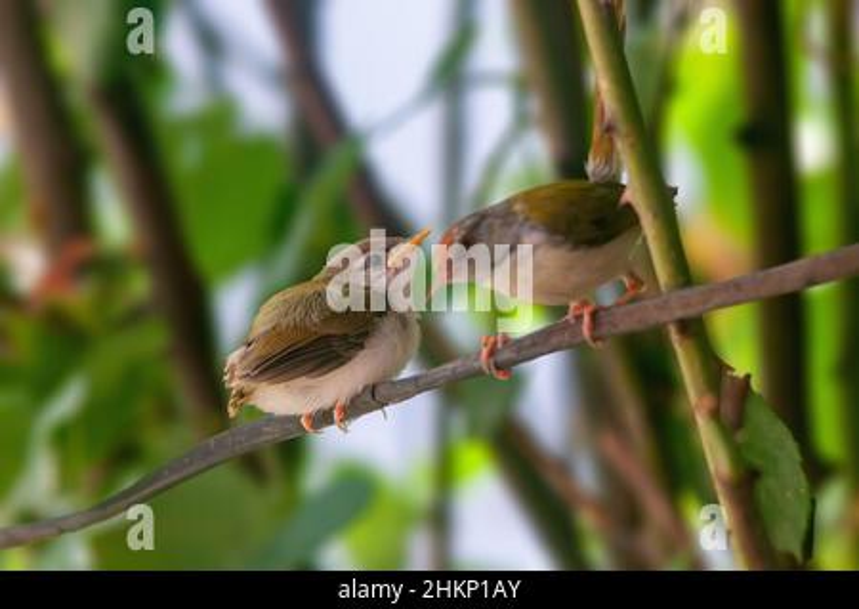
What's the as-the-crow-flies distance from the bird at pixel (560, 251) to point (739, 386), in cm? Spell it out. Seven centimetres.
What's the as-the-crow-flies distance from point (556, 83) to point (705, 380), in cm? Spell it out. Thirty centimetres.
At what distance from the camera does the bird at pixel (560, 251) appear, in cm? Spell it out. Sixty-three centimetres.
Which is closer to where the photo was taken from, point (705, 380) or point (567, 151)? Point (705, 380).
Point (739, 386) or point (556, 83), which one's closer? Point (739, 386).
